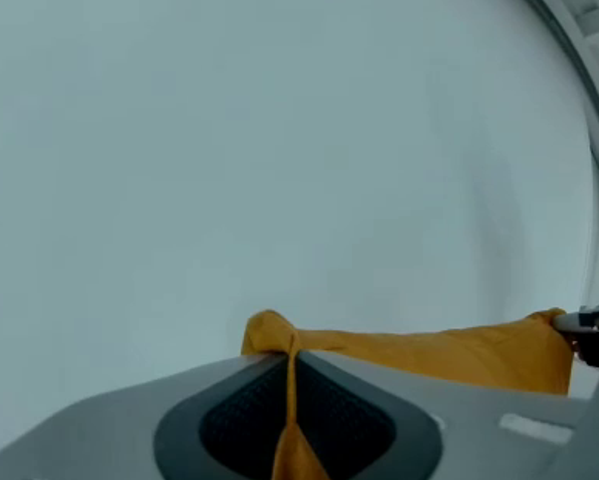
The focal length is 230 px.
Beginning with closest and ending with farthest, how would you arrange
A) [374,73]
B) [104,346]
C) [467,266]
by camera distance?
[104,346] → [374,73] → [467,266]

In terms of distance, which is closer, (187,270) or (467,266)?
(187,270)

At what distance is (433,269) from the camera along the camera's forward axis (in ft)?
1.450

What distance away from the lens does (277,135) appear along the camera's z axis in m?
0.346

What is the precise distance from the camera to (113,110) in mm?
273

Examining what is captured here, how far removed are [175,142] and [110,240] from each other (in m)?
0.172

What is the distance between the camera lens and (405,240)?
0.418 metres

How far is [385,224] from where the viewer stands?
0.405 meters

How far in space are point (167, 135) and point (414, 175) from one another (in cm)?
43.6

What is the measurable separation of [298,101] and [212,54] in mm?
165

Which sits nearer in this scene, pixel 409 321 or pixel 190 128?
pixel 190 128

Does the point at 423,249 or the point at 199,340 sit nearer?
the point at 199,340

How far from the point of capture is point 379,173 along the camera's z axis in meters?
0.398

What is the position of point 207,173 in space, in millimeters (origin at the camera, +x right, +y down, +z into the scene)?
(-134, -98, 320)

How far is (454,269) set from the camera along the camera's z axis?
461 mm

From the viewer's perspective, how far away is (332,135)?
14.61 inches

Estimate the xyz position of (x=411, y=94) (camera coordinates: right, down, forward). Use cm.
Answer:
(23.4, -30.5, 41.6)

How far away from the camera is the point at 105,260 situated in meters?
0.282

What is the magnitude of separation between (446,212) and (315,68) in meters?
0.386

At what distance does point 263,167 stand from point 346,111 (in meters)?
0.183

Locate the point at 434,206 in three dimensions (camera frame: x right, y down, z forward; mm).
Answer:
(277, -70, 438)

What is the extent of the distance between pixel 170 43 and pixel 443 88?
575mm

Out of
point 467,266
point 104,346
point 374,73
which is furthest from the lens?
point 467,266
